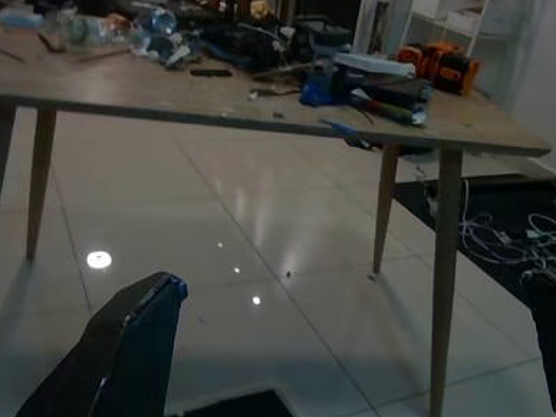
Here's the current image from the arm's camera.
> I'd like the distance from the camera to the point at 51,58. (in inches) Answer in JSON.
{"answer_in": 46.6}
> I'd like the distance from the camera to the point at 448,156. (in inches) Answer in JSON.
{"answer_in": 49.8}
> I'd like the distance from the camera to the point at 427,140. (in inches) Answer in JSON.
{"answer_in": 44.5}
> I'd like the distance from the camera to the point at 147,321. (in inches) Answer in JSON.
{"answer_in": 3.8}
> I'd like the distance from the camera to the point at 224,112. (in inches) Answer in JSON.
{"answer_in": 41.4}
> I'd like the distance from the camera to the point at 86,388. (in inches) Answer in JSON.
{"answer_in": 3.0}
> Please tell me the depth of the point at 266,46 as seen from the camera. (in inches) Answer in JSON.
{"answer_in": 52.4}
